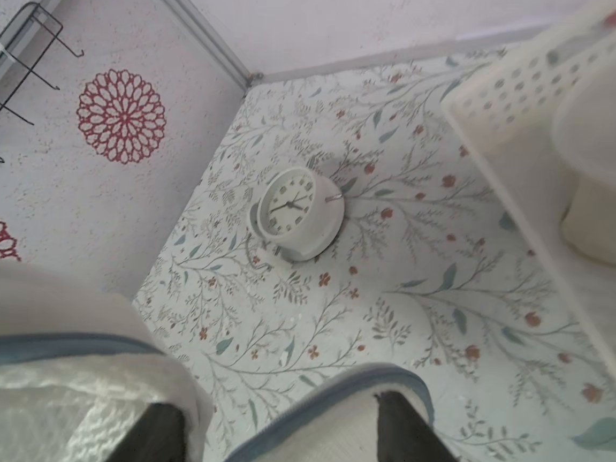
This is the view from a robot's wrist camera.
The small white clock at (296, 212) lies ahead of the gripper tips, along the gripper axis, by 35 centimeters.
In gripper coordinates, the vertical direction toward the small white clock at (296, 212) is down.
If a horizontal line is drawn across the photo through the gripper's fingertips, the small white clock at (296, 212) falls above it.
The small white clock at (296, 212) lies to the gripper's right.
